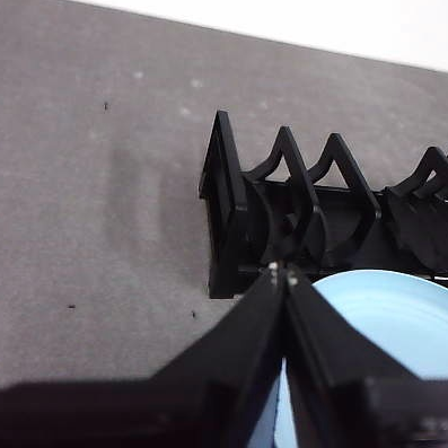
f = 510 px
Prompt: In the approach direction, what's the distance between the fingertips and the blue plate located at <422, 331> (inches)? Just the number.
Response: 8.1

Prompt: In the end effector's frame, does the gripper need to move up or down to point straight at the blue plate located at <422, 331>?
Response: down

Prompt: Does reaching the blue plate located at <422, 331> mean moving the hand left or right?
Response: right

